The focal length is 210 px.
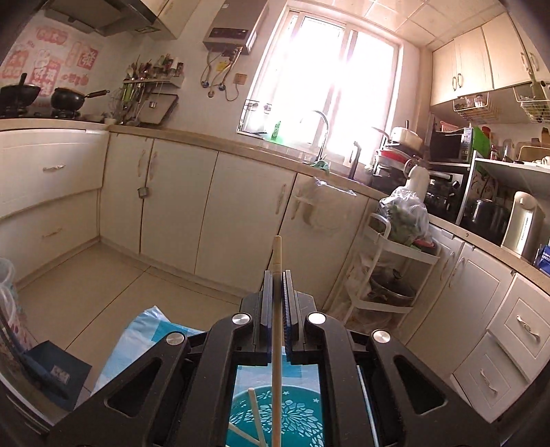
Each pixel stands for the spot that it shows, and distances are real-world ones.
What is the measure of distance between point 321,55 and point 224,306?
1901mm

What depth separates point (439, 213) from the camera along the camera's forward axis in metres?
0.951

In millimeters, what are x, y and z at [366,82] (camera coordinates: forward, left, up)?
(1300, -746, 1129)

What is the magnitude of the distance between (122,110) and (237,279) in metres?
1.515

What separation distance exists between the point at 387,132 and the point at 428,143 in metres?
0.482

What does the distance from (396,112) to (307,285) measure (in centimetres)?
143.4

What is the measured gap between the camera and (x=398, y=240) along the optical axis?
0.720 metres

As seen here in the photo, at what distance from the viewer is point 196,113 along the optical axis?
132.0 cm

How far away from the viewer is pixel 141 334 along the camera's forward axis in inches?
11.02

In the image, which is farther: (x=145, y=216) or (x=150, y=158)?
(x=145, y=216)

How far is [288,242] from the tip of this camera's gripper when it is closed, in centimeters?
86.6

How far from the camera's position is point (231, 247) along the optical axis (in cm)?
101.6

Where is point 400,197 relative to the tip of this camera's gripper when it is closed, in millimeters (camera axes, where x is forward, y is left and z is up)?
(603, -509, 138)

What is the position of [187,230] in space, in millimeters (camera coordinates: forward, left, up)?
(1001, 430, -38)

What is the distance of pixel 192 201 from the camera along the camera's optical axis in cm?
95.8

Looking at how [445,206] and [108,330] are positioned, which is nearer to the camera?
[108,330]

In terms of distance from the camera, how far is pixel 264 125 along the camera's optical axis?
55.54 inches

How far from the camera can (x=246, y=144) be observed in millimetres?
1396

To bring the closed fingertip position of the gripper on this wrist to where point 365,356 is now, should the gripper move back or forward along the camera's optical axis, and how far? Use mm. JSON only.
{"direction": "back", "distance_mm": 68}

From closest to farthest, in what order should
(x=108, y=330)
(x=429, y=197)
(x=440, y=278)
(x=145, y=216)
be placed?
1. (x=108, y=330)
2. (x=440, y=278)
3. (x=145, y=216)
4. (x=429, y=197)

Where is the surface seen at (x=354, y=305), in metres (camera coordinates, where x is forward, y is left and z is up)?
(0.808, -0.347, -0.350)

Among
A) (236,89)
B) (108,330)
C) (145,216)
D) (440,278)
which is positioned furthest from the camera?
(236,89)

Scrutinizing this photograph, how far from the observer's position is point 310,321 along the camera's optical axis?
76 mm

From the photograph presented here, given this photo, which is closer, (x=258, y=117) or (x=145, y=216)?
(x=145, y=216)

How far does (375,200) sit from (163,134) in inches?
42.62

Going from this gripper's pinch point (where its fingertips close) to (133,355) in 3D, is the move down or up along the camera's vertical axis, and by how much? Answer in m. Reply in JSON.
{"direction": "down", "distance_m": 0.179}

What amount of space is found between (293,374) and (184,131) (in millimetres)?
1561
